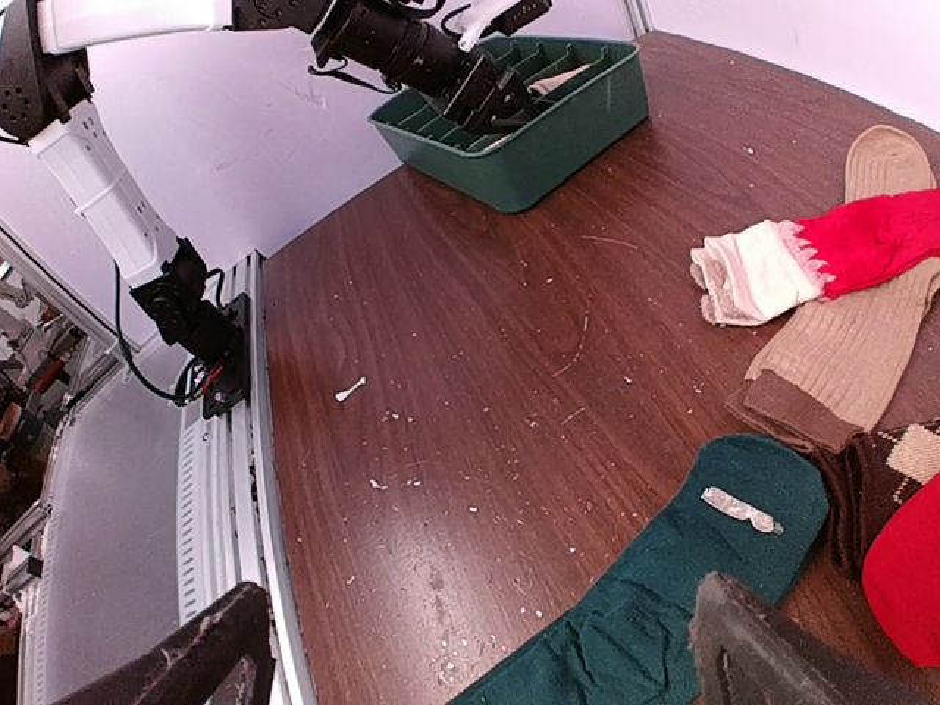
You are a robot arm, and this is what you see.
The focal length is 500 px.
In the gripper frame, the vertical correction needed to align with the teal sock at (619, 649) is 130 mm down.
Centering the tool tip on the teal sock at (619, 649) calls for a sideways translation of 68 mm to the right.
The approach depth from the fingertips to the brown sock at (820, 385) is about 152 mm.
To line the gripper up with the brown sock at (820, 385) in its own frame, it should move 199 mm to the right and 29 mm down.
